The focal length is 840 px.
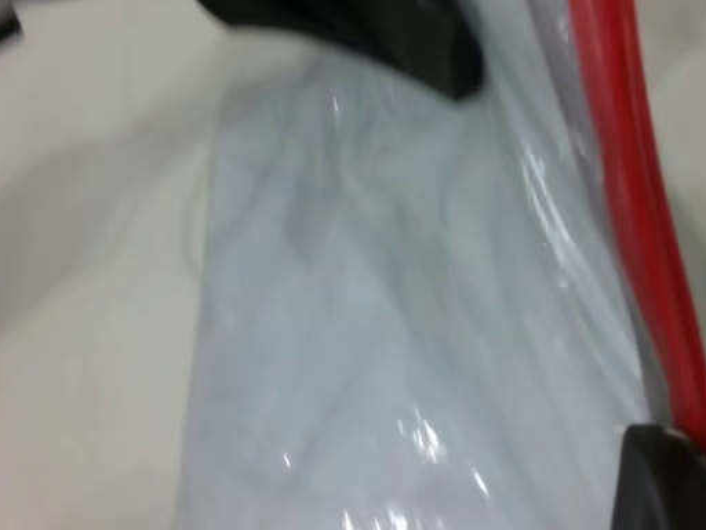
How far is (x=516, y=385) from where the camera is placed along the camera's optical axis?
245 millimetres

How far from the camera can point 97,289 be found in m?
0.37

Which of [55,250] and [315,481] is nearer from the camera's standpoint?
[315,481]

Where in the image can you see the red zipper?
(632, 182)

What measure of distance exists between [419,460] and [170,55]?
255 mm

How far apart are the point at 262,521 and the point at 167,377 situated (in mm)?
78

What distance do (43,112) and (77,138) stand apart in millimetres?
49

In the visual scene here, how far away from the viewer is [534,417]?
239mm

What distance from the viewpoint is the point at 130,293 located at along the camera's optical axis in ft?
1.18

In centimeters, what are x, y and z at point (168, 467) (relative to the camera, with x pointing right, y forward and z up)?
(-6.6, 30.2, -7.3)

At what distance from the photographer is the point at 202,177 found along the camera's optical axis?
36.6 centimetres

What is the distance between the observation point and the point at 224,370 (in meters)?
0.31

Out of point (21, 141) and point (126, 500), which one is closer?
point (126, 500)

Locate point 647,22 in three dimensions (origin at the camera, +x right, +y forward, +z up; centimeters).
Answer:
(9.6, 27.5, 7.9)

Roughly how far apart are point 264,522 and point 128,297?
5.12 inches

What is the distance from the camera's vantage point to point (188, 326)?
332mm

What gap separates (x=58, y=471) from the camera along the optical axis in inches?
13.06
